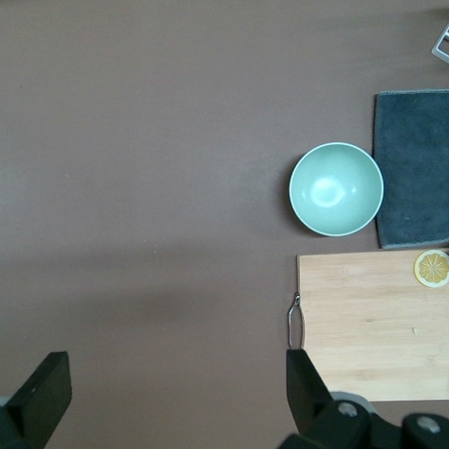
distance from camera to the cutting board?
22.2 inches

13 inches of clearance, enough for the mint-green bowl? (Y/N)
Y

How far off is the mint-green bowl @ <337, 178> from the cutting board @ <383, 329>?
9.6 inches

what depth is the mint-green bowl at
21.9 inches

